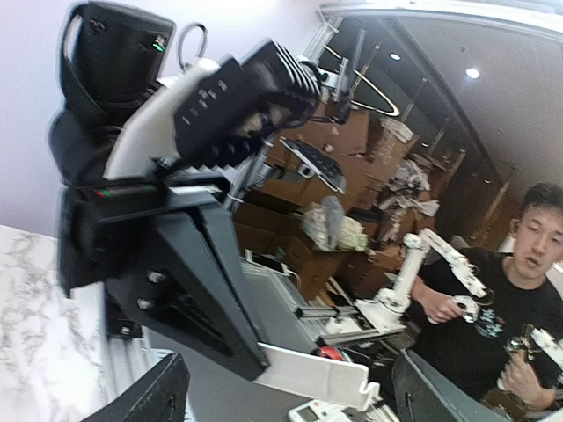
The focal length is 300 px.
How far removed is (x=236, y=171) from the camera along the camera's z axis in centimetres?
72.8

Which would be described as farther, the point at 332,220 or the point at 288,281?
the point at 332,220

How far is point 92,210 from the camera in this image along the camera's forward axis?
0.095 meters

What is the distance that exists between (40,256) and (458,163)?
4.419 m

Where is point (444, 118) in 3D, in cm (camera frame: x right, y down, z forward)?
(195.7, -123.0, 319.8)

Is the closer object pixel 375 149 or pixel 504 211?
pixel 375 149

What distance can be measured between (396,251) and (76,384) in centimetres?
336.2

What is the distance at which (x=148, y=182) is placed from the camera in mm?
127

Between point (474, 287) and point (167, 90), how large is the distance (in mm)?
938

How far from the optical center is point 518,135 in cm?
267.1

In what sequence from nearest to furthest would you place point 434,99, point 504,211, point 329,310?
1. point 329,310
2. point 434,99
3. point 504,211

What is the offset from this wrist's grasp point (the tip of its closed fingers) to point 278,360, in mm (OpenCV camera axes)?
(-5, 6, 20)

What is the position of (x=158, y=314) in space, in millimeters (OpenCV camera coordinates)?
(-57, 43, 119)

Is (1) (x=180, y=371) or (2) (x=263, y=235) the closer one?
(1) (x=180, y=371)

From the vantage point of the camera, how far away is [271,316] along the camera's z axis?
2.361 feet

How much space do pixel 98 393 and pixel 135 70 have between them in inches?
16.65

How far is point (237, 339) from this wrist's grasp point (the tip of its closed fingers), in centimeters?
2.6

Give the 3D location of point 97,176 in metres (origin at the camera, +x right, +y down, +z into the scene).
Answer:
(-0.098, -0.021, 0.131)

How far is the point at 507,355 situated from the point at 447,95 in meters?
3.307

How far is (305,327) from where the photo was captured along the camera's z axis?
29.33 inches

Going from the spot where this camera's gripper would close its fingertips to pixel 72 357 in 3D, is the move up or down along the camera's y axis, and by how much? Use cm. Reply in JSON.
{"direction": "down", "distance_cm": 16.1}

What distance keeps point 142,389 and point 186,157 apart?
8.1 cm

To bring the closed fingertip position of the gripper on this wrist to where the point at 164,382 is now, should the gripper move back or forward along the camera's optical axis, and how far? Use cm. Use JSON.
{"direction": "back", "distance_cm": 2.1}

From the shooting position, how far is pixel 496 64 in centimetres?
198.4

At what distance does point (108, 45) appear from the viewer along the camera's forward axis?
0.390 ft

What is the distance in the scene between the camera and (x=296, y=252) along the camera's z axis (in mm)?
2132

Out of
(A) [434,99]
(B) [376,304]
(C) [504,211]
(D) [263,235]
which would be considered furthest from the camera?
(C) [504,211]
